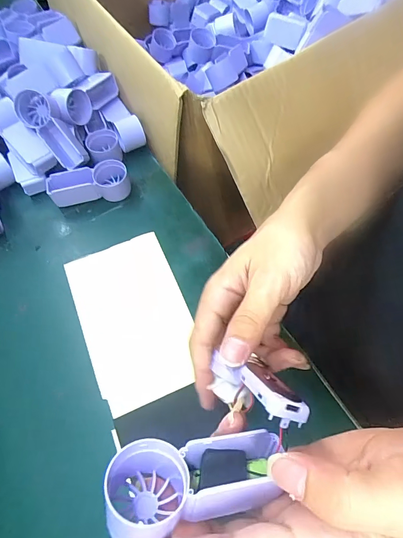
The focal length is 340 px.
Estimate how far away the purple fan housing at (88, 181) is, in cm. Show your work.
Edge pixels: (47, 194), (128, 174)
Physical size: about 9.9 cm
Size in pixels = sqrt((128 - 47)^2 + (194 - 174)^2) = 83 px
Distance from the camera = focal length * physical size / size in pixels = 340 * 9.9 / 83 = 40.6 cm
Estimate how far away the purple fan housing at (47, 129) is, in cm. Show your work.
Edge pixels: (21, 91), (78, 167)
Physical size: about 11.1 cm
Size in pixels = sqrt((78 - 21)^2 + (167 - 91)^2) = 95 px
Distance from the camera = focal length * physical size / size in pixels = 340 * 11.1 / 95 = 39.7 cm
